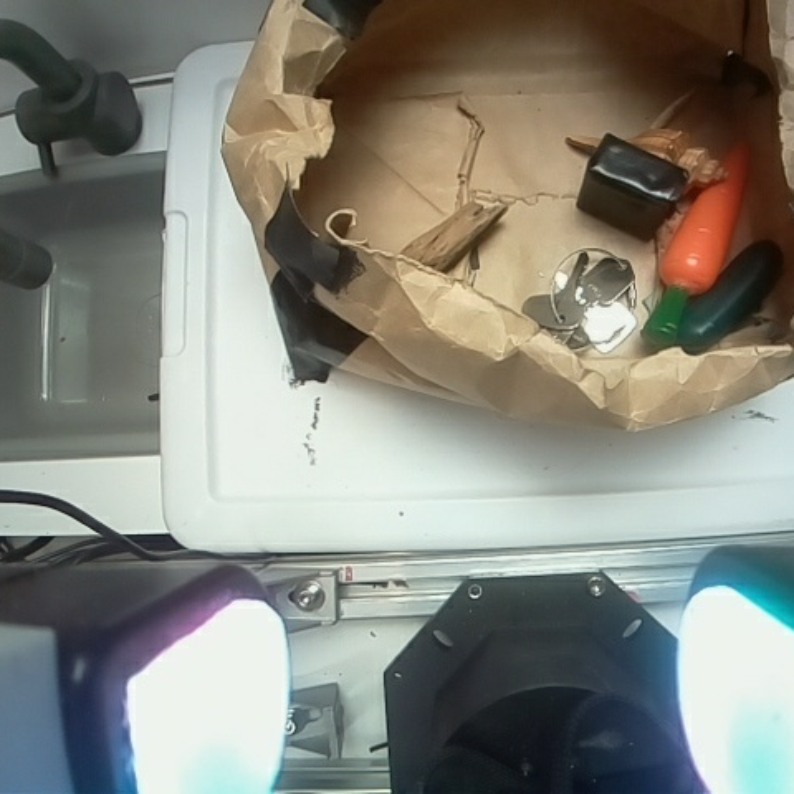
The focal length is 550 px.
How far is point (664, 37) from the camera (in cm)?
29.7
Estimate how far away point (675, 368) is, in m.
0.194
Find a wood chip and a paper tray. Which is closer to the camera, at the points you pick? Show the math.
Wood chip: pixel (455, 237), depth: about 28.0 cm
Paper tray: pixel (462, 339), depth: about 18.5 cm
Compare the depths: 18.5 < 28.0
Closer: paper tray
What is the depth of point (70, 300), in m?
0.307
